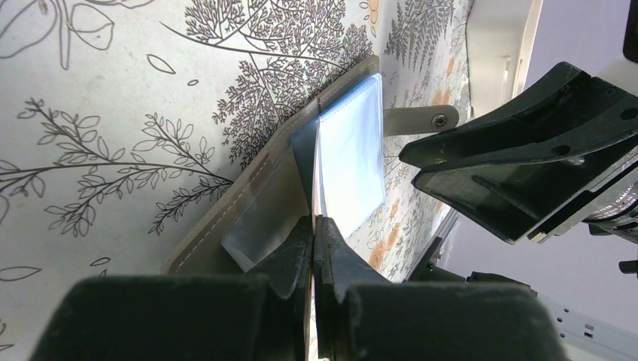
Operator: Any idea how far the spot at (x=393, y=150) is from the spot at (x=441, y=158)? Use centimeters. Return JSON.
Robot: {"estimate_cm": 5.5}
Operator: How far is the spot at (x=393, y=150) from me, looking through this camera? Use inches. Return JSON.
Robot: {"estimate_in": 10.7}
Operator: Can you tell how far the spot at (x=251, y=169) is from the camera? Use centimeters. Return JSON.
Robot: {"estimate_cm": 13.2}
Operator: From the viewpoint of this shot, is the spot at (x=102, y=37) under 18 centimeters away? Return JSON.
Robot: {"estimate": true}
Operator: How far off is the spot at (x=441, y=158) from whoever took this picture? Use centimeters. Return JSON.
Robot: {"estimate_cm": 22.4}
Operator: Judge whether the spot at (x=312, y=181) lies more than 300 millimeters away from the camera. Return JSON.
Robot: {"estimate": false}
